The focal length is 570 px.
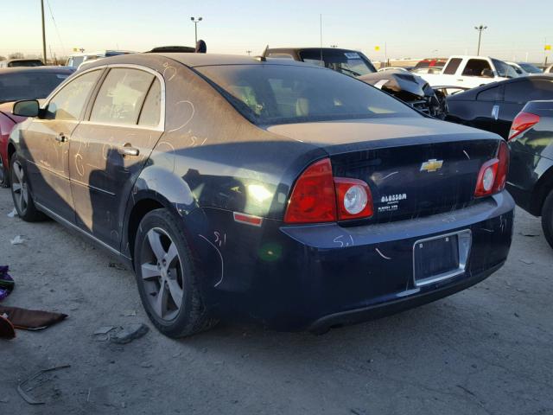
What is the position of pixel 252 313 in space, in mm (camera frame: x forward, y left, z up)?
(2732, 114, -509)

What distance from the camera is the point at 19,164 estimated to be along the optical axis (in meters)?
5.57

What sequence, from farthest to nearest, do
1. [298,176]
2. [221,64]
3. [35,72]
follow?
[35,72], [221,64], [298,176]

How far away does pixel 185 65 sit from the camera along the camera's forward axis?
3.45 meters

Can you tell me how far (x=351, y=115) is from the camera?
3348 mm

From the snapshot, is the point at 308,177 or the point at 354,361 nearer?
the point at 308,177

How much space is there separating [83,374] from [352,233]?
1.56 meters

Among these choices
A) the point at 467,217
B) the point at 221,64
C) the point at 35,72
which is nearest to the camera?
the point at 467,217

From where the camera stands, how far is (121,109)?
12.4 feet

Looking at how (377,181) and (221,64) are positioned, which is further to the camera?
(221,64)

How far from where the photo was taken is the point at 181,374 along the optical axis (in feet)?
9.62

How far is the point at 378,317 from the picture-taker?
2.72 m

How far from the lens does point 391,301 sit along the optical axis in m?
2.68

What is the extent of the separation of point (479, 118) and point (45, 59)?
35.9 m

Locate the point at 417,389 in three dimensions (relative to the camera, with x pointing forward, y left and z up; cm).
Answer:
(278, -69, -89)

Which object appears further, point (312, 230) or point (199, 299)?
point (199, 299)

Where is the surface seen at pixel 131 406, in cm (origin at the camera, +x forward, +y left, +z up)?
(265, 67, -93)

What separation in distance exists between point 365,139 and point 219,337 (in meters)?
1.46

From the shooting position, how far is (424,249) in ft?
9.02

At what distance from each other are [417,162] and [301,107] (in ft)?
2.84

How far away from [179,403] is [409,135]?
172cm

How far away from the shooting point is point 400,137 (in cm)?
278

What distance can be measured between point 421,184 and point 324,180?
57cm
